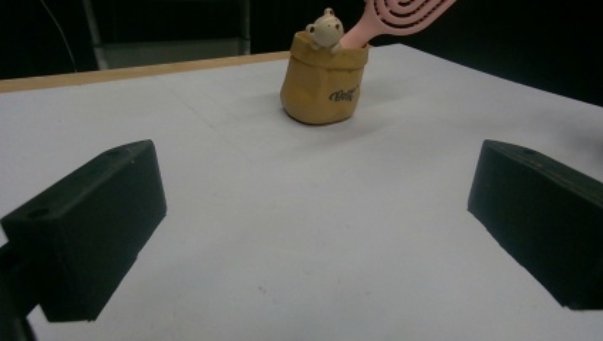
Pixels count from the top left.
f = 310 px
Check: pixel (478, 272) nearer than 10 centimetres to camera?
No
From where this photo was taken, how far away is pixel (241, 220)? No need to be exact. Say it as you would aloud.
Twenty centimetres
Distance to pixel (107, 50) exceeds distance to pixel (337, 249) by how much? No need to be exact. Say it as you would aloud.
One hundred twenty-six centimetres
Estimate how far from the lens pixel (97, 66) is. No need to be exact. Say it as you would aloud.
One hundred forty-four centimetres
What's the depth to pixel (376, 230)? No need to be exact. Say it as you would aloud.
Twenty centimetres
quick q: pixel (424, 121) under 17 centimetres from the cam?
No
